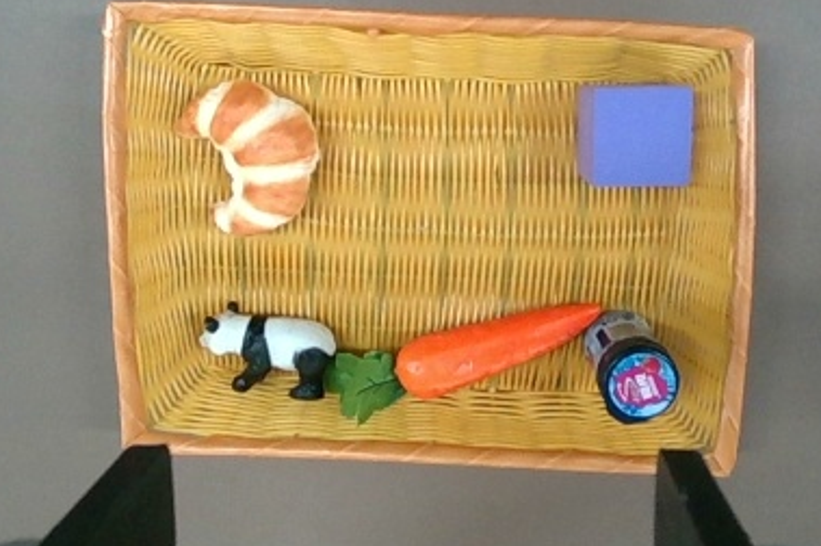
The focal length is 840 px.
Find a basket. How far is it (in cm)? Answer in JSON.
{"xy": [451, 215], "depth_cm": 58.0}
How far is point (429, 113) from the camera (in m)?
0.573
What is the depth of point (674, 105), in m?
0.509
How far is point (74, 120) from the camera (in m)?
0.574
